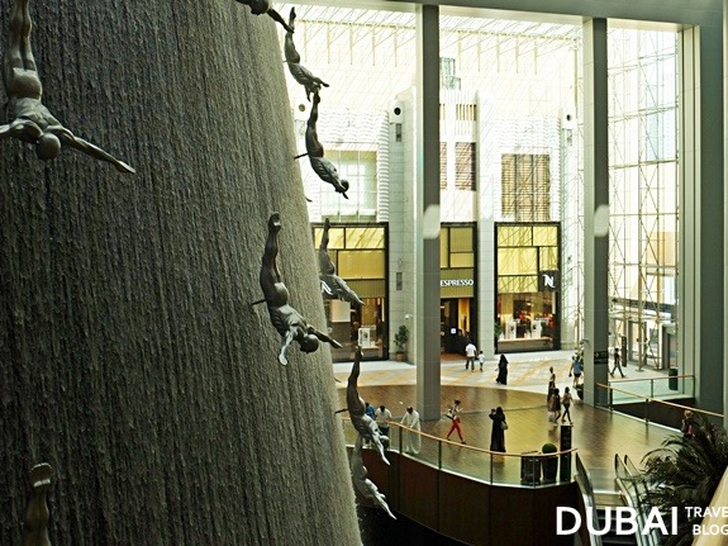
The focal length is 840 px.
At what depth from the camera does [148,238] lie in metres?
3.45

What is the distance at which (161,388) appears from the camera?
3.32m

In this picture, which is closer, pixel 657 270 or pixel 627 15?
pixel 627 15

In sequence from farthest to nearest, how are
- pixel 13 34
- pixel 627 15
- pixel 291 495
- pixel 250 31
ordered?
1. pixel 627 15
2. pixel 250 31
3. pixel 291 495
4. pixel 13 34

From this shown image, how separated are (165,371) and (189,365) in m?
0.17

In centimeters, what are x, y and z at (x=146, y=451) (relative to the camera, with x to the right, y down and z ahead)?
(-83, 68, 318)

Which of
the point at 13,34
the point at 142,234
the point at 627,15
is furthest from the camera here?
the point at 627,15

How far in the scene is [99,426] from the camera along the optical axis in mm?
3029

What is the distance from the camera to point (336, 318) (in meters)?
27.0

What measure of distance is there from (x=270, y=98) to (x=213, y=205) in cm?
139

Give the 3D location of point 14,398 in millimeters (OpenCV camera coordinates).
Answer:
(-1179, 423, 2823)

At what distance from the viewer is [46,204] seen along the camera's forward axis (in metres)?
3.07

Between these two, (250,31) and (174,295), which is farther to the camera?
(250,31)

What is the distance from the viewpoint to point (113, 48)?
3523mm

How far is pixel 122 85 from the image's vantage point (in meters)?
3.51

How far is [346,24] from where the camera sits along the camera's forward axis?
1081 inches

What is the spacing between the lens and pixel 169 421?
3318 millimetres

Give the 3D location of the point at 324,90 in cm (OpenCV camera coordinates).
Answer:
(-127, -589, 2703)

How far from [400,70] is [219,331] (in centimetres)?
2512

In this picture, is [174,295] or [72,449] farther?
[174,295]

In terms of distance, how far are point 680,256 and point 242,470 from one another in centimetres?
1990

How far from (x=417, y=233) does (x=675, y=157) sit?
389 inches

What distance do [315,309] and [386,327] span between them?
2174 cm
